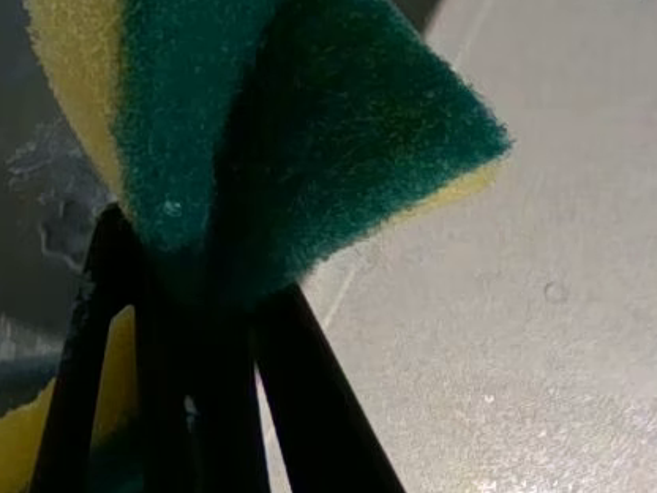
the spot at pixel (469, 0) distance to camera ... 0.246 m
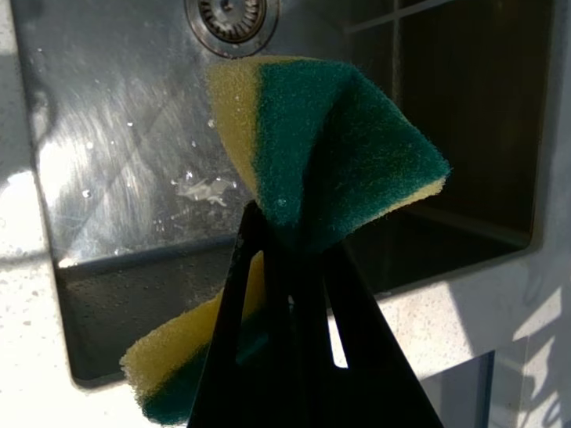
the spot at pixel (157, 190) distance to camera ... 0.556 m
